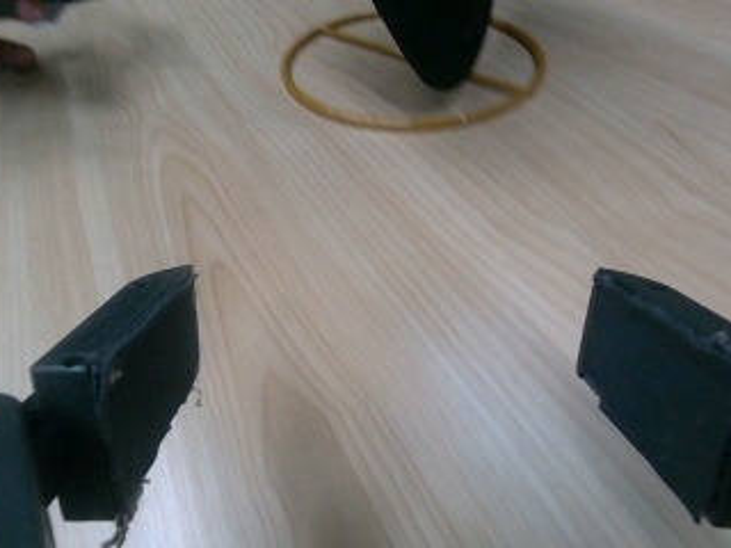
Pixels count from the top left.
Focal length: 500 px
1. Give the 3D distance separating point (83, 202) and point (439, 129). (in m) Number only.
0.179
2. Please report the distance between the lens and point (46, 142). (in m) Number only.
0.262
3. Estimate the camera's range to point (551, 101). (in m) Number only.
0.275
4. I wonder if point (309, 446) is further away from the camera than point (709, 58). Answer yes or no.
no
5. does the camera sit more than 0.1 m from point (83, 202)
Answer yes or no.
yes
